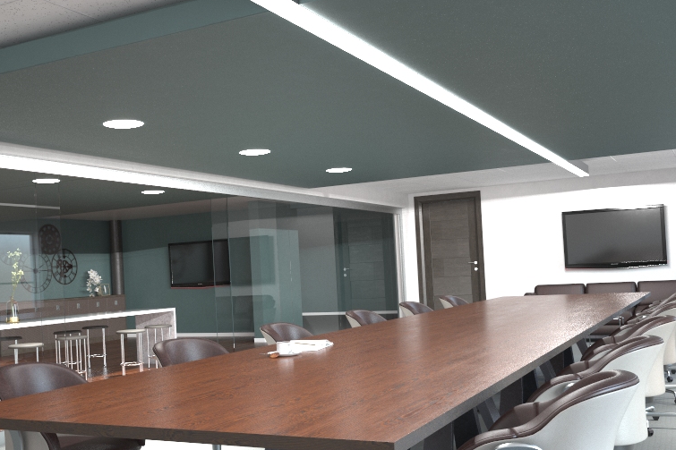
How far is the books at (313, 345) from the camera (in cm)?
365.4
